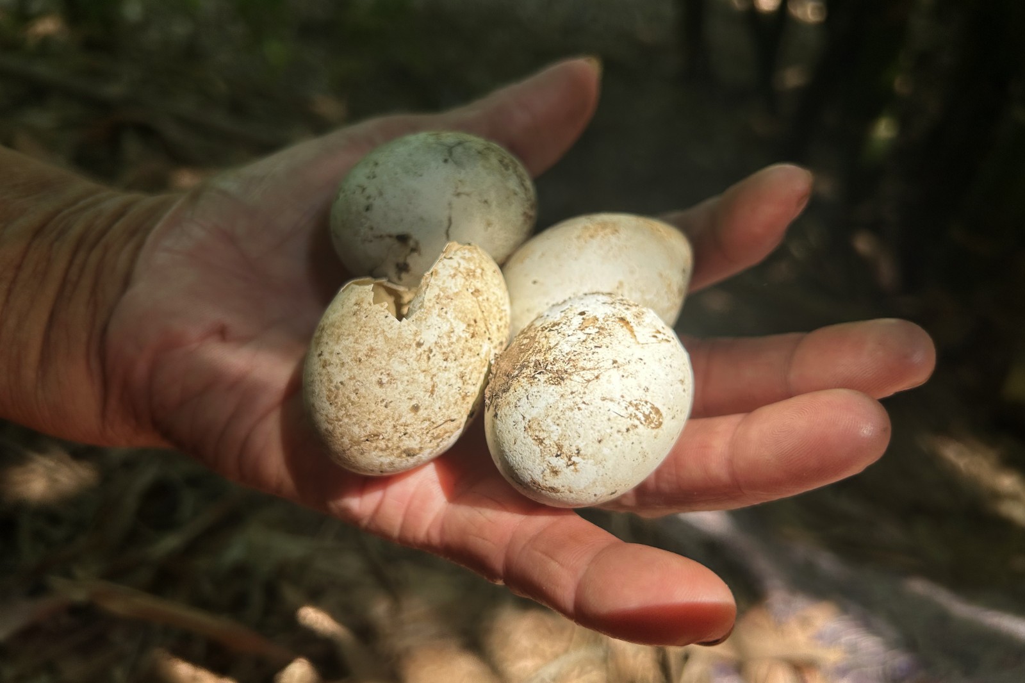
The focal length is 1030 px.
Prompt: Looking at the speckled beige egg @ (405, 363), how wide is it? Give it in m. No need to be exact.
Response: 0.04m.

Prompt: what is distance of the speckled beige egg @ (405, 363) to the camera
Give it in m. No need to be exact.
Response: 0.21m.

